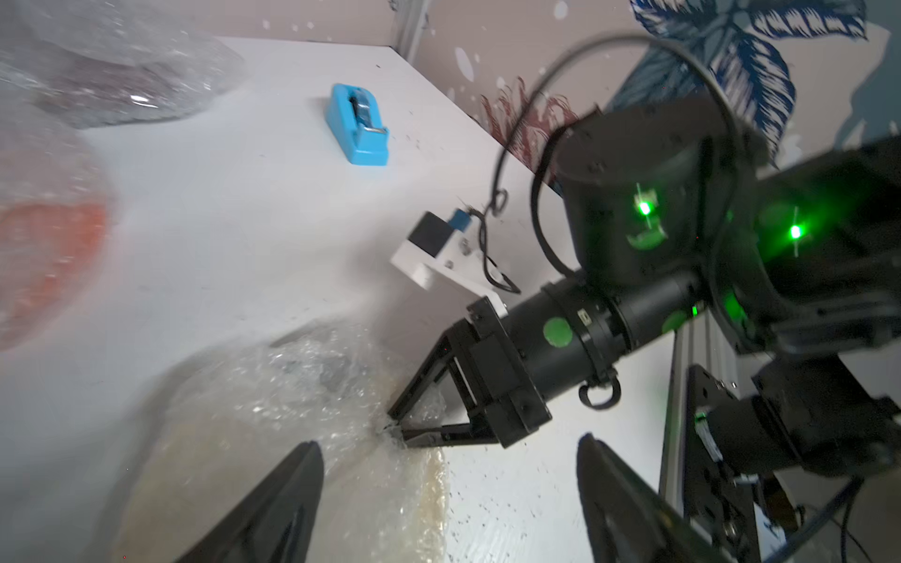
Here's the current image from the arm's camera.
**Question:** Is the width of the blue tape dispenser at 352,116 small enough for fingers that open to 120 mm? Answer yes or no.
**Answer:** Yes.

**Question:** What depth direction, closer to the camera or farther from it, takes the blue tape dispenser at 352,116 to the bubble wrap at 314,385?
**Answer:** Closer.

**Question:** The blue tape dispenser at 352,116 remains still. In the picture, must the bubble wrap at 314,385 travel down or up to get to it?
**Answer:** Up.

